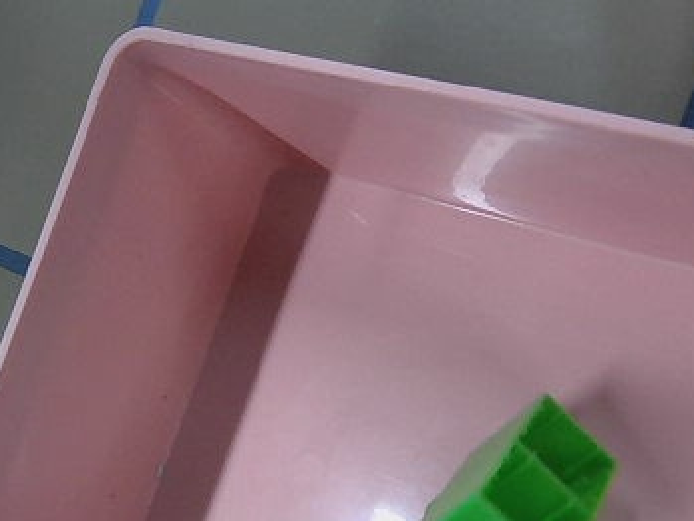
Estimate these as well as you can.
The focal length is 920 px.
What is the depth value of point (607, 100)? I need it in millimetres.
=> About 336 mm.
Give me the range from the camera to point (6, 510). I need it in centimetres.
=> About 30.5 cm.
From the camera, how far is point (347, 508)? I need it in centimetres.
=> About 33.6 cm.
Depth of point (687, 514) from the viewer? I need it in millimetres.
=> About 293 mm.
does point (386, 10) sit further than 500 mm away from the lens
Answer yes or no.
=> No.
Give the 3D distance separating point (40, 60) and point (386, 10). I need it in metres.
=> About 0.182 m.
